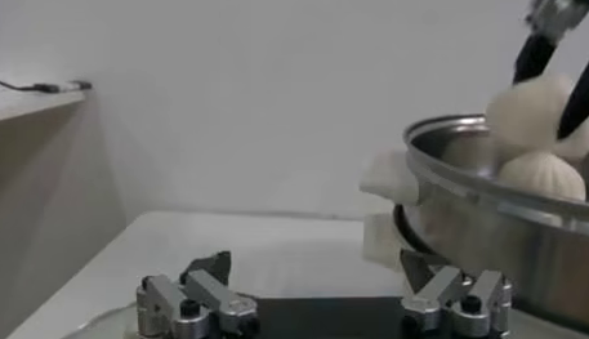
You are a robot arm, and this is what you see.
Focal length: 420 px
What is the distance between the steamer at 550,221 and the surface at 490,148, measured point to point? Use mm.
The distance is about 208 mm.
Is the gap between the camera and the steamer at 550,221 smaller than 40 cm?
Yep.
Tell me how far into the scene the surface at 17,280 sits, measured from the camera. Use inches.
About 32.9 in from the camera.
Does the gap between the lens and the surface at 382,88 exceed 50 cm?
Yep.
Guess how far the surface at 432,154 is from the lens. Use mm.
Roughly 394 mm.
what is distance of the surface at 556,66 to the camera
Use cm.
I'd say 61.7 cm.
